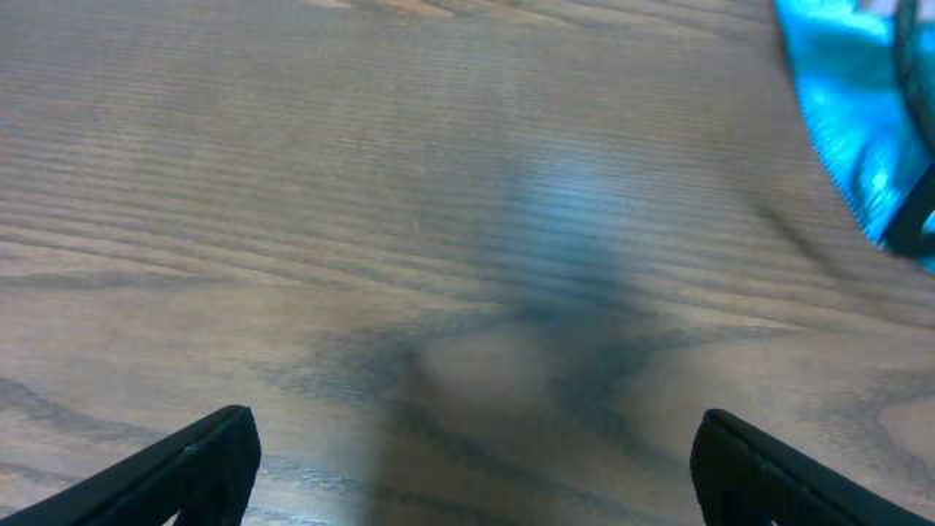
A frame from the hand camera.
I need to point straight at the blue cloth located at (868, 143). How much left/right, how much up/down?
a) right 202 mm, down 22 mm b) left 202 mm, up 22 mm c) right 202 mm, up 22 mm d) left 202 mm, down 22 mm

c

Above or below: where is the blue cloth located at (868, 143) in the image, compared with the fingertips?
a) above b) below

a

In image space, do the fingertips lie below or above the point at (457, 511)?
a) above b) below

a

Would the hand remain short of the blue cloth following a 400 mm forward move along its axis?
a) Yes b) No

b

